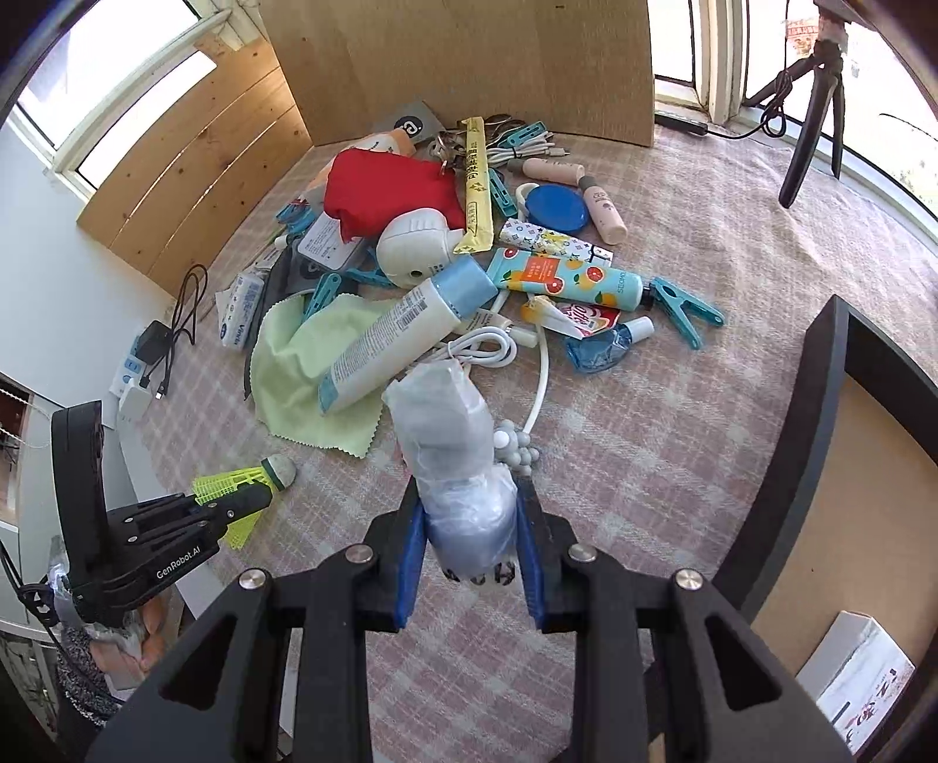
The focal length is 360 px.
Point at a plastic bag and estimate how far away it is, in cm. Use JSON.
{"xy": [444, 425], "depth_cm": 9.5}
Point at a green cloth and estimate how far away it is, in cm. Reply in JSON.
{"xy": [294, 353], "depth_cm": 25.1}
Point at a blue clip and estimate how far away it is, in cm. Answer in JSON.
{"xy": [675, 300], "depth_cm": 19.7}
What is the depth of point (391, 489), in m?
0.22
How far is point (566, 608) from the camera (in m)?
0.06
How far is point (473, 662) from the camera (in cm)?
16.7
